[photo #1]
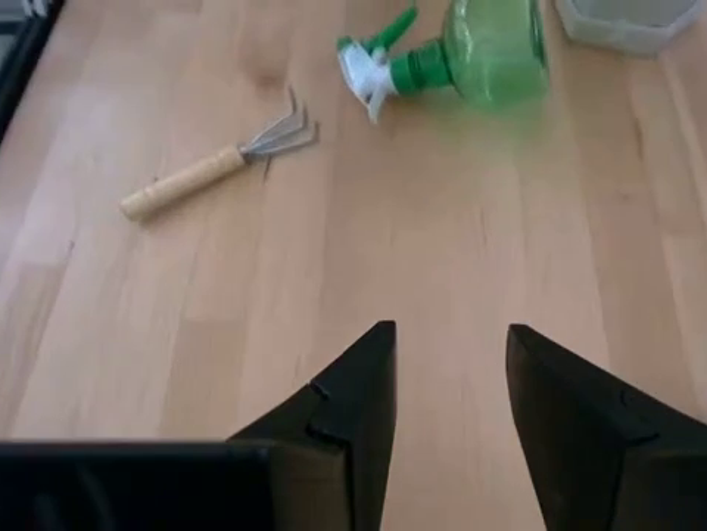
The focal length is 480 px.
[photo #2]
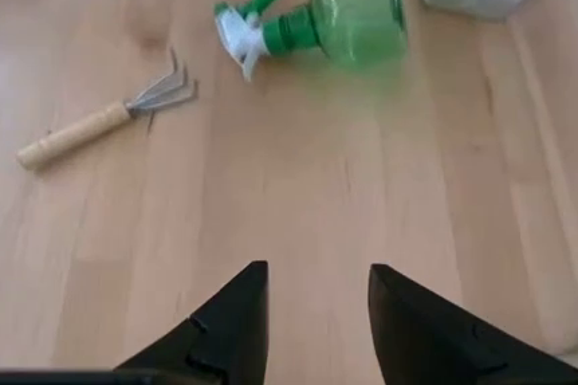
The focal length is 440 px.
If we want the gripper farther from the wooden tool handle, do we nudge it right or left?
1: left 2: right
2
